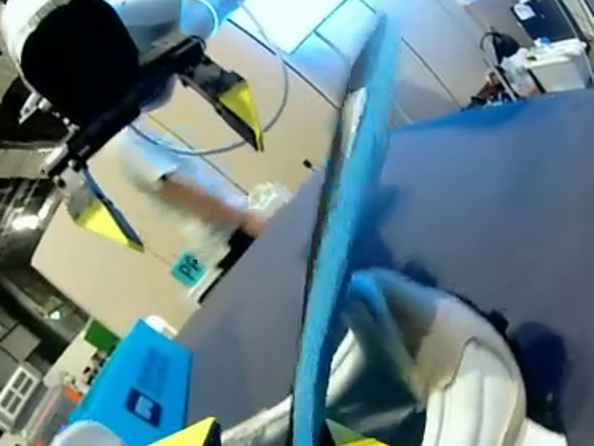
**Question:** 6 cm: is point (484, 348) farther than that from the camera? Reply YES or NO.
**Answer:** YES

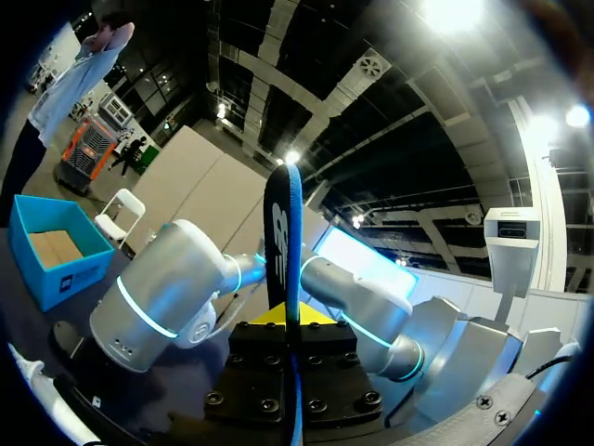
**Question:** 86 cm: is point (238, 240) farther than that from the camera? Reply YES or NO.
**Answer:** YES

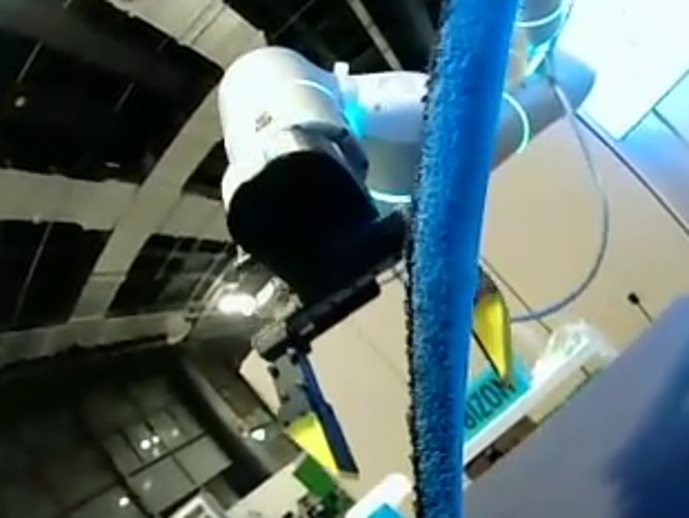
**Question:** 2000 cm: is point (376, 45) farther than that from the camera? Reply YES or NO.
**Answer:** NO

